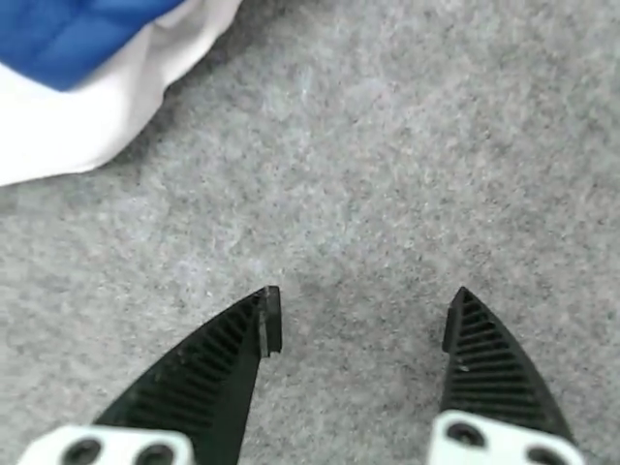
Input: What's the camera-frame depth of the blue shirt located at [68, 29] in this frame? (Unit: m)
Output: 0.091
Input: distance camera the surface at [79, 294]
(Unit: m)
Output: 0.133
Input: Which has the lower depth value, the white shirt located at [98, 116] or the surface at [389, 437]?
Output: white shirt located at [98, 116]
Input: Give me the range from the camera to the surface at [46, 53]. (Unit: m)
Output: 0.093
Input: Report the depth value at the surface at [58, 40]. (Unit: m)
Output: 0.092
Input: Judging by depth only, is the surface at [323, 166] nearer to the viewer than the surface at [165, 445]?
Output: nope
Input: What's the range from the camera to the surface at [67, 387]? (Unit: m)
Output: 0.137
